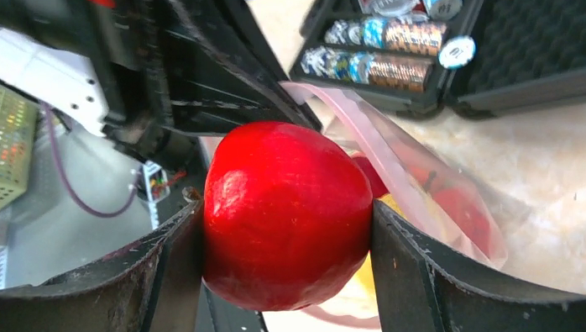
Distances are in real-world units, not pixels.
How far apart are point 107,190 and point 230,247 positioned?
0.625m

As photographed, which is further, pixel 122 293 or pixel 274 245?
pixel 274 245

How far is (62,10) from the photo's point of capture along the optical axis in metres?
0.146

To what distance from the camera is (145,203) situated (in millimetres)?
603

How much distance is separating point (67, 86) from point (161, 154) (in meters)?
0.158

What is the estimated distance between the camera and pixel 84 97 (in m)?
0.440

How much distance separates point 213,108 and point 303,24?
0.447 meters

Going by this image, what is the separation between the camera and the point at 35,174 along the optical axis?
77.7cm

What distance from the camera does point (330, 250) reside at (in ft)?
0.400

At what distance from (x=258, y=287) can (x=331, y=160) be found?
50mm

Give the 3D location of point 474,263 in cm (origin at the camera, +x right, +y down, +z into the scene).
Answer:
(4.4, 2.3, 8.6)

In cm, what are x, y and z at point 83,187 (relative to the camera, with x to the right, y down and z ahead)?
(-39.7, 4.1, 69.3)

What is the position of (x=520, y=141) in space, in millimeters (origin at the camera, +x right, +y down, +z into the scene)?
(252, -27, 393)

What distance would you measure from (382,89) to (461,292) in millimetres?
392

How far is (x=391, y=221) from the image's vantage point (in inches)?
4.63

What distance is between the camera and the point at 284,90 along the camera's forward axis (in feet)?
0.588

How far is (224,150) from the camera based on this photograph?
0.133 meters

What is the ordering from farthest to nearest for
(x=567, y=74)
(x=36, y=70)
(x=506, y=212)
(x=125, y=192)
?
(x=125, y=192)
(x=36, y=70)
(x=506, y=212)
(x=567, y=74)

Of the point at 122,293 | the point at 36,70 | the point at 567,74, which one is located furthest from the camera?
the point at 36,70

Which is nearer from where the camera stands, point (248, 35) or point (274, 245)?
point (274, 245)

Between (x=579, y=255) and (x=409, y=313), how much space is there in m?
0.342

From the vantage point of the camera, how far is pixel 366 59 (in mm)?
447

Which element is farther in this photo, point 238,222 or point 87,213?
point 87,213
